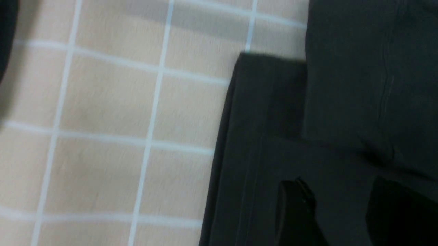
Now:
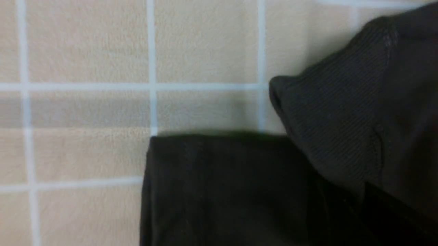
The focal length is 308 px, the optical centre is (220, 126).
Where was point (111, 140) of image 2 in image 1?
[219, 48]
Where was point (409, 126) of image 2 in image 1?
out of view
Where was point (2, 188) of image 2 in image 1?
[140, 65]
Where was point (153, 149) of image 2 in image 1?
[249, 60]
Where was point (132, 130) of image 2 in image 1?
[235, 44]
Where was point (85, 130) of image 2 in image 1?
[203, 37]
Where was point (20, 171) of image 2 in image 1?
[155, 56]
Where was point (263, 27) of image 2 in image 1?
out of view
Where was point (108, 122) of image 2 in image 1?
[220, 35]
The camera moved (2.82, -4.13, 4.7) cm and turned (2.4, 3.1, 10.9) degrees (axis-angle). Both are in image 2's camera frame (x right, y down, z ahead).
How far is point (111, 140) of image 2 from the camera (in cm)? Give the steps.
Match in image 1: (219, 48)
Lens distortion: small
Corrected for the turn = (219, 48) rotated by (-2.4, -3.1, -10.9) degrees = (189, 64)
Shift in x = 189 - 111 = 78 px
Pixels from centre = 189 - 220 = -31 px
Depth = (focal length × move right - pixels from centre × move ahead) / shift = (308 × 2.82 - (-31) × 4.7) / 78 = (868.56 - (-145.7)) / 78 = 1014.26 / 78 = 13.0 cm
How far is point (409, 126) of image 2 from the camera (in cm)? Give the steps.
Match in image 1: out of view, so can't triangulate
Depth ≈ 15.3 cm
